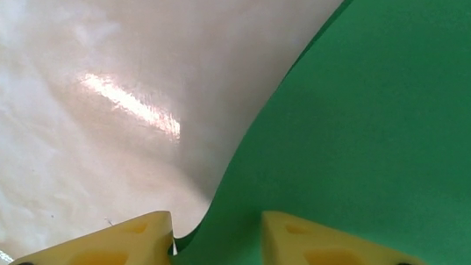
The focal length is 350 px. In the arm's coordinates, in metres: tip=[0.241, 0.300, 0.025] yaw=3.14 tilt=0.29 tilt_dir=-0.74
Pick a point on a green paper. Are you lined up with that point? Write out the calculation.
Green paper: pixel (371, 143)
Going straight down, the gripper lands at: (223, 209)
Error right in the image: about 0.039 m
Error up in the image: about 0.023 m
Image right, in the arm's axes = (cos(yaw), sin(yaw)) = (cos(3.14), sin(3.14)) = (-1.000, 0.002)
Image up, in the arm's axes = (-sin(yaw), cos(yaw)) = (-0.002, -1.000)
Move = error right * image right + error up * image up = 0.039 * (-1.000, 0.002) + 0.023 * (-0.002, -1.000) = (-0.039, -0.023) m
New position = tip + move = (0.241, 0.300) + (-0.039, -0.023) = (0.202, 0.277) m
Distance to move = sqrt((-0.039)^2 + (-0.023)^2) = 0.045 m
Lined up (within 0.02 m)? 0.045 >= 0.02, so no
